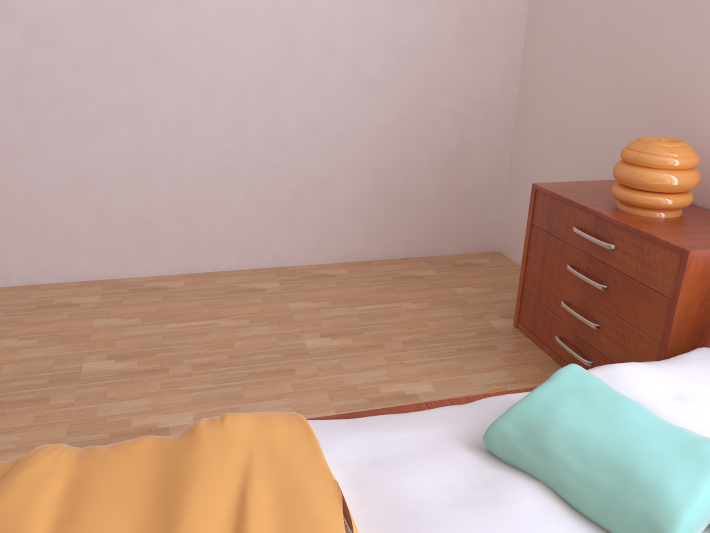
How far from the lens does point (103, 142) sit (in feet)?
9.04

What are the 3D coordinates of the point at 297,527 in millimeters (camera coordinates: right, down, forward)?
(-102, 458, 1078)

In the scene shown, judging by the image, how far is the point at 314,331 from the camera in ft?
8.29

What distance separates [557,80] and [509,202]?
2.40 feet

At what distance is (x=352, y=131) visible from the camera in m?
3.05

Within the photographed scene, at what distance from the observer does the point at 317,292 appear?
2.90 meters

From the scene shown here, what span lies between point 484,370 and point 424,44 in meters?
1.64

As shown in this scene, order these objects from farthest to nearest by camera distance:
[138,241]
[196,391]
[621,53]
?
[138,241] > [621,53] > [196,391]

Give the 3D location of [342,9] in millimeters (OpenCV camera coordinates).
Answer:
(-56, -1185, 2836)

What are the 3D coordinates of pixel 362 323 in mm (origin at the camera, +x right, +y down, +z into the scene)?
(34, 240, 2612)

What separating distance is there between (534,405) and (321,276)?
6.20 feet

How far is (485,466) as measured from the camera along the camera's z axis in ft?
4.19

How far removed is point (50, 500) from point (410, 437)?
0.72 m

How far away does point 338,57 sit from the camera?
2.91 metres

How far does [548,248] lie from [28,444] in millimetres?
1876

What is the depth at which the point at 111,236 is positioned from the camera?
9.54 feet

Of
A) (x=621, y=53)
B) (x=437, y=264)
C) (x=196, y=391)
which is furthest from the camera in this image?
(x=437, y=264)

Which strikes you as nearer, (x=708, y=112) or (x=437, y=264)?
(x=708, y=112)

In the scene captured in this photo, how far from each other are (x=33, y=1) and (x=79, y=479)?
6.95ft

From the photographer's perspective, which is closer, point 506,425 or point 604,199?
point 506,425

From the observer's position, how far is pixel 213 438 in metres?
1.29

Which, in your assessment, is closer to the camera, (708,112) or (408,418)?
(408,418)

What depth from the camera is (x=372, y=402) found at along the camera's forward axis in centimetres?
205
